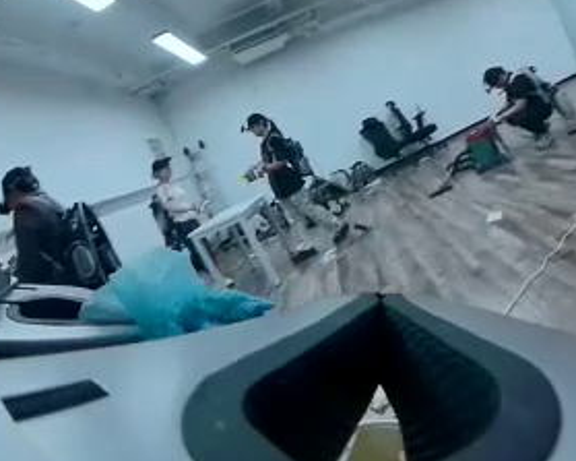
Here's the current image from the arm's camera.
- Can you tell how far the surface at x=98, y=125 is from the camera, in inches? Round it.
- 162 in
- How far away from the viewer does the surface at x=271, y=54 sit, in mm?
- 5144 mm
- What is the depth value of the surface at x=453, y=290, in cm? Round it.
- 158 cm
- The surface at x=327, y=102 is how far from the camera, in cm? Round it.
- 523 cm
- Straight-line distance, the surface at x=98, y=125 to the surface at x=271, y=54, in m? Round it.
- 3.09 m
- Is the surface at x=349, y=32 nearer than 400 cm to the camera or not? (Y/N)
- N
